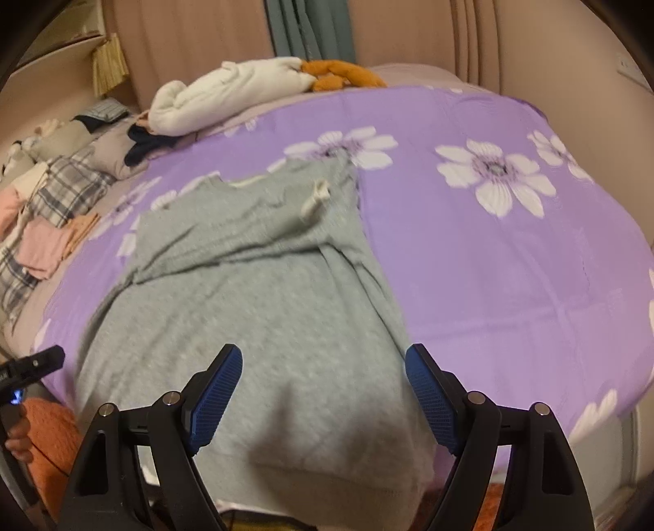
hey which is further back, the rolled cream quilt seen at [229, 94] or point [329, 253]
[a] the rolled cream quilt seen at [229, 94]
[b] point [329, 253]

[a] the rolled cream quilt seen at [229, 94]

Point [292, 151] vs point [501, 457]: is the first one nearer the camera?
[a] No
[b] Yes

[a] No

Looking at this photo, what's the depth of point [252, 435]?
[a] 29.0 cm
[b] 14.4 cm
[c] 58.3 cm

[b] 14.4 cm

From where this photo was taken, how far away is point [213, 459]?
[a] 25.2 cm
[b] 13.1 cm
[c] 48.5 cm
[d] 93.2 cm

[b] 13.1 cm

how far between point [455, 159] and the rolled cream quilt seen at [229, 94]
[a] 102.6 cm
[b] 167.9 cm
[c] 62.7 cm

[c] 62.7 cm

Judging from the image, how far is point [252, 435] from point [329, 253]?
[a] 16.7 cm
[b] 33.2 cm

[a] 16.7 cm

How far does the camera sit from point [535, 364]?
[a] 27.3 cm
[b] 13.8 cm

[b] 13.8 cm

